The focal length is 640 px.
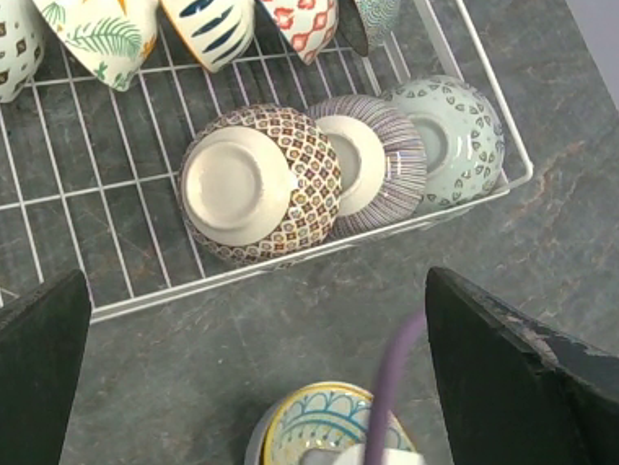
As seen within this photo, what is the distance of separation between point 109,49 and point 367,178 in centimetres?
18.5

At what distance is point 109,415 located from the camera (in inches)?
16.72

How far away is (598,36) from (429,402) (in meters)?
0.557

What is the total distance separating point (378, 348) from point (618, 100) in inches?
20.20

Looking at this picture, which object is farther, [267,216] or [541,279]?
[541,279]

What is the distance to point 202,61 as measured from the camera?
1.432 ft

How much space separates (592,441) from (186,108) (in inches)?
18.83

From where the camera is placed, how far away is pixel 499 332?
10.5 cm

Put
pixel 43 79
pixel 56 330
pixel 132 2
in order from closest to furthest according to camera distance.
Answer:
pixel 56 330, pixel 132 2, pixel 43 79

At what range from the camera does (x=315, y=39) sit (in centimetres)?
47.3

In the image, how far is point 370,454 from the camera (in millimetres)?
238

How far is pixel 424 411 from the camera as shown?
1.767 feet

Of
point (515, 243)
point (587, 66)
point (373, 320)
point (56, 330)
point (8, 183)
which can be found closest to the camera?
point (56, 330)

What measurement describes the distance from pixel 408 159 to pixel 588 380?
1.200 ft

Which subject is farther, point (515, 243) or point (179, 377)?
point (515, 243)

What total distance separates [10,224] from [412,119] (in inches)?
11.69

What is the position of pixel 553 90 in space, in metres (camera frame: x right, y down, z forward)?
(0.282, -0.165, 0.749)

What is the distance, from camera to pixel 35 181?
0.446m

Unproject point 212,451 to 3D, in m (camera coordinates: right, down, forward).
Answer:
(-0.068, 0.153, 0.449)

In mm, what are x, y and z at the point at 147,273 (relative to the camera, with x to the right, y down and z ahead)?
(-120, 30, 465)

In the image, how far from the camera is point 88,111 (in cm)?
48.0

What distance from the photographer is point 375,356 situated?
0.533 metres
